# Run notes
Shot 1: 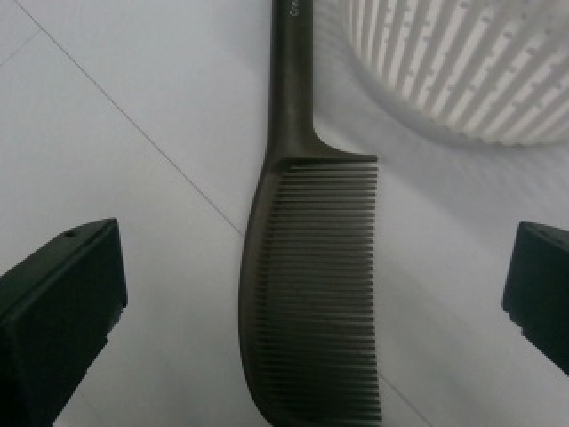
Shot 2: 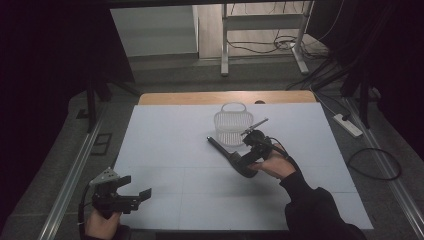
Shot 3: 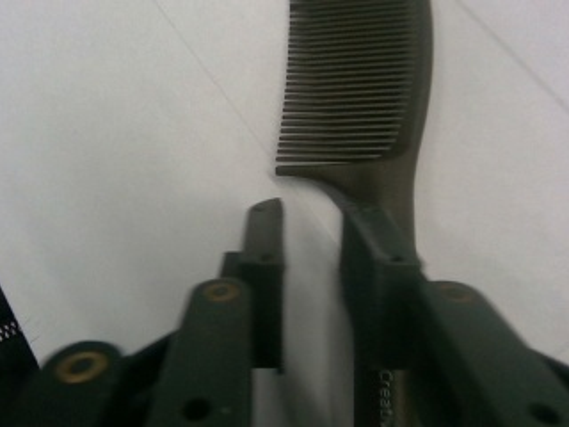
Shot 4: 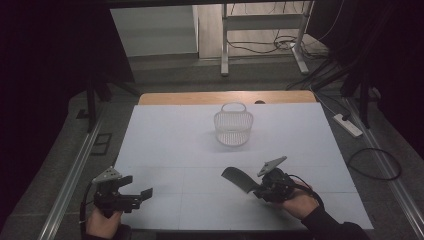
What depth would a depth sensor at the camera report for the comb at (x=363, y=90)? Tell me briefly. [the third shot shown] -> Approximately 13.7 cm.
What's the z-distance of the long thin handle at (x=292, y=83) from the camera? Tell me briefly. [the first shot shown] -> The depth is 16.4 cm.
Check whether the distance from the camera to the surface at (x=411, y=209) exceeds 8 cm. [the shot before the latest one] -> Yes.
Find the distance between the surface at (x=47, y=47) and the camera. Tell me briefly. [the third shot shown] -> The depth is 15.8 cm.
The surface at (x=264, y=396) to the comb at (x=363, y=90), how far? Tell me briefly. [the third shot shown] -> Roughly 11.0 cm.
